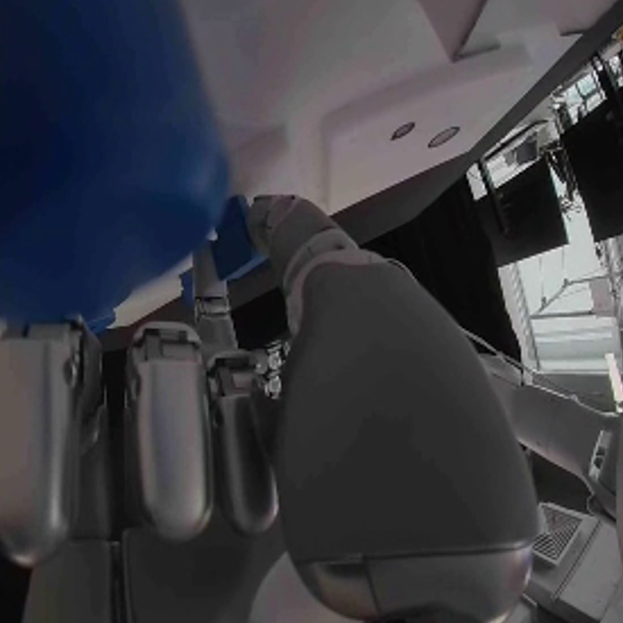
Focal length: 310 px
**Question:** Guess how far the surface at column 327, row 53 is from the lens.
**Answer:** Roughly 0.081 meters.

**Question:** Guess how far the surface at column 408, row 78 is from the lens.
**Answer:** Roughly 0.110 meters.

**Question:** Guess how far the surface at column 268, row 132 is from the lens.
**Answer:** Roughly 0.108 meters.

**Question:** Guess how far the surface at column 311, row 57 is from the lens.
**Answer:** Roughly 0.080 meters.

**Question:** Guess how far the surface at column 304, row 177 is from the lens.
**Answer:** Roughly 0.157 meters.

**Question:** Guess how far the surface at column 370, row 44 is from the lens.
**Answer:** Roughly 0.083 meters.

